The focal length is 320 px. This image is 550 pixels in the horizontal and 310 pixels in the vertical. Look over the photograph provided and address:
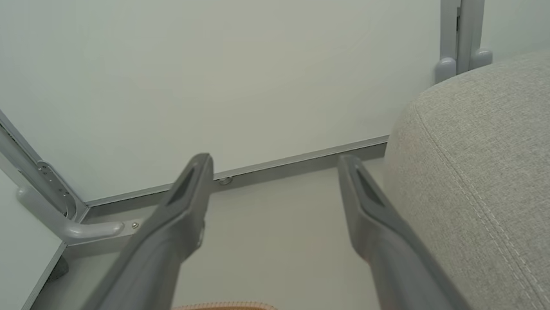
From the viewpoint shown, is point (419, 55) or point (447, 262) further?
point (419, 55)

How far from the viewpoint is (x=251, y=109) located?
69.3cm

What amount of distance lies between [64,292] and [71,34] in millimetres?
595

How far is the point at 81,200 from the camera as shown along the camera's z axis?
854mm

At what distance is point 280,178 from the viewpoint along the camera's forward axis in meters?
0.843

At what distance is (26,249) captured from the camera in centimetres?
65.2

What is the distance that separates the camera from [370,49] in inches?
24.23

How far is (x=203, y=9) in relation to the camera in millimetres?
564

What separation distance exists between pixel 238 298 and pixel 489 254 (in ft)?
1.584

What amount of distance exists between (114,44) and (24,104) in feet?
0.902

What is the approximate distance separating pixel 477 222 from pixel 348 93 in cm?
45.6

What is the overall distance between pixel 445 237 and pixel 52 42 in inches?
28.64

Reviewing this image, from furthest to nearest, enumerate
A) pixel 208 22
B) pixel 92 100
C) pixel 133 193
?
pixel 133 193
pixel 92 100
pixel 208 22

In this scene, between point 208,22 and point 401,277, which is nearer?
point 401,277

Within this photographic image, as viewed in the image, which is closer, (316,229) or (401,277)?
(401,277)

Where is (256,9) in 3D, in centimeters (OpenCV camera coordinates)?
(-3.3, -26.8, 56.5)

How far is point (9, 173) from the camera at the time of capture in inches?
25.25

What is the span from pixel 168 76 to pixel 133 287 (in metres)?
0.637

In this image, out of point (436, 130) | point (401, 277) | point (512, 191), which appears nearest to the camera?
point (401, 277)

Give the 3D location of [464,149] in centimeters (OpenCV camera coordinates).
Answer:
(17.6, -0.6, 29.7)

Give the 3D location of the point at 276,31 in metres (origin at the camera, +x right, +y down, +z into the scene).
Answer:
(0.004, -0.235, 0.591)

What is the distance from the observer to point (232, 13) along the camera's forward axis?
0.570 m

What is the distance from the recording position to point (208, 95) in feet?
2.201
